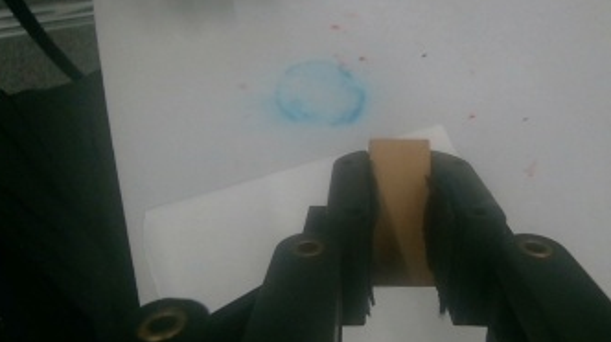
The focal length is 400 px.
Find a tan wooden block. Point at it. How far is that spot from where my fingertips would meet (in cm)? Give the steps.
Where the fingertips would meet: pixel (397, 197), depth ≈ 11.2 cm
Tan wooden block: pixel (400, 221), depth ≈ 9.8 cm
Forward = object depth - fingertip depth = 9.8 - 11.2 = -1.4 cm
Right of the fingertips ≈ 0.0 cm
Down from the fingertips ≈ 0.5 cm
Total distance = √(forward² + right² + down²) = √((-1.4)² + 0.0² + 0.5²) = 1.5 cm
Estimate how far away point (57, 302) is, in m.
0.198
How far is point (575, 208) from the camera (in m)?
0.207
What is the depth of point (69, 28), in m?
1.013
